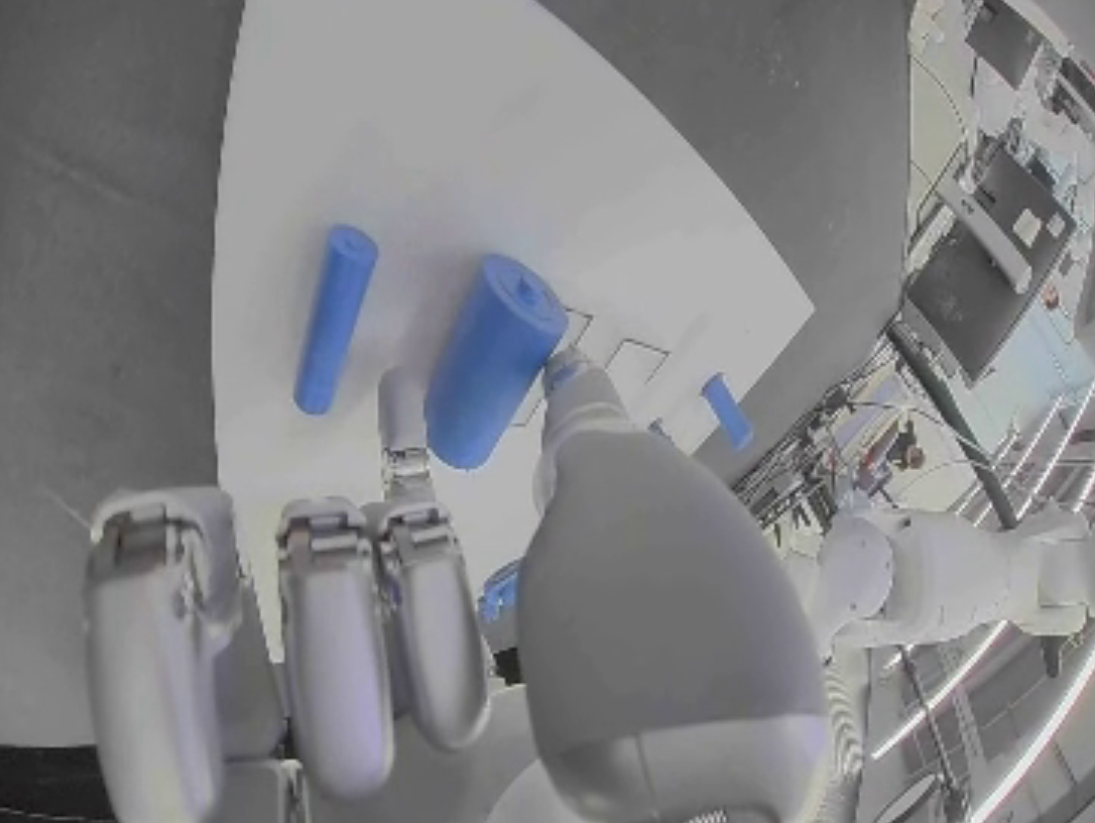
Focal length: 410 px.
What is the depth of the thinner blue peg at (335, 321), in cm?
11.0
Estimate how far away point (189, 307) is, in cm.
10.0
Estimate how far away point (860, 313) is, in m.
0.364
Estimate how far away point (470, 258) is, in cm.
13.0
